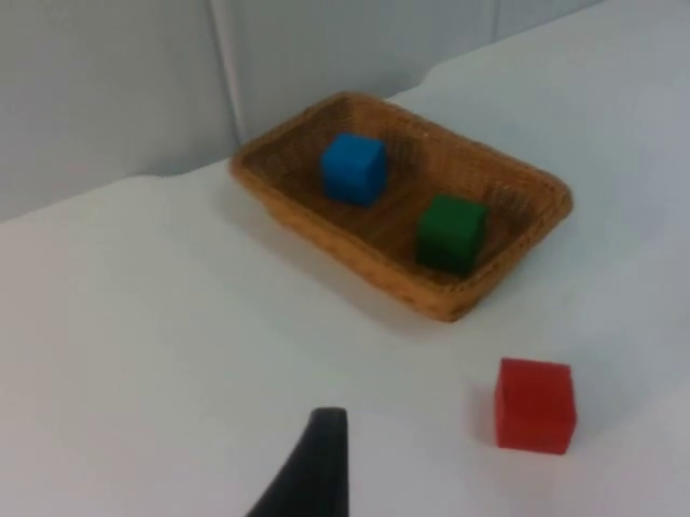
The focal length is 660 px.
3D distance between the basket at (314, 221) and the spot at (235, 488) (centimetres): 23.2
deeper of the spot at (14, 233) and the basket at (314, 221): spot at (14, 233)
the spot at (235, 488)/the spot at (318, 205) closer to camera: spot at (235, 488)
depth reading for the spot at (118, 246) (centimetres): 65.9
